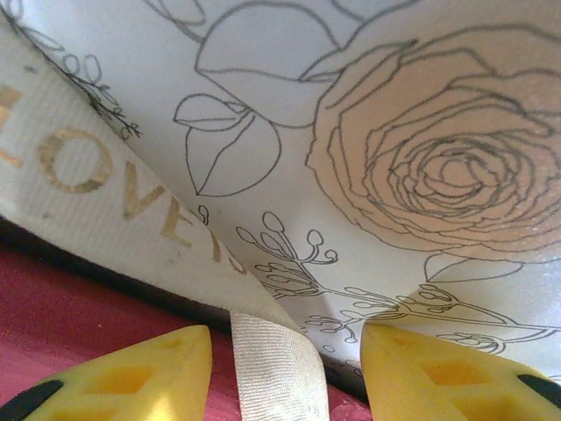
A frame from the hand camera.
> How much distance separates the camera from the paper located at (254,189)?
0.059 m
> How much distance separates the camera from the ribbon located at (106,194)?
0.053 m
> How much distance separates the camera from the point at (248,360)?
0.096 m
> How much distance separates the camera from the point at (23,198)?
0.049 m
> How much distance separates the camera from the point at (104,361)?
0.070 m
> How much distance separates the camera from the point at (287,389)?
0.098 m
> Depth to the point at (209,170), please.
0.059 m
